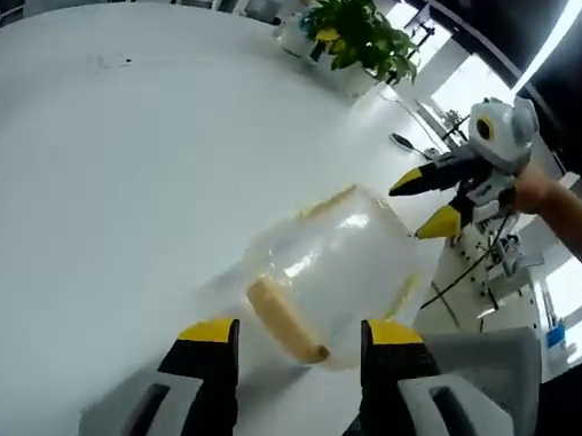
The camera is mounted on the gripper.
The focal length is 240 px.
I need to know: is the spot at (178, 152) nearer the camera than the spot at (339, 71) is? Yes or no?

yes

What's the range from the camera to the spot at (493, 312) (millimetres)?

2033 mm

Which sits in front relative to the camera, the spot at (469, 252) or the spot at (383, 189)?

the spot at (383, 189)

Which is the more distant of the spot at (171, 261) and the spot at (476, 271)?

the spot at (476, 271)

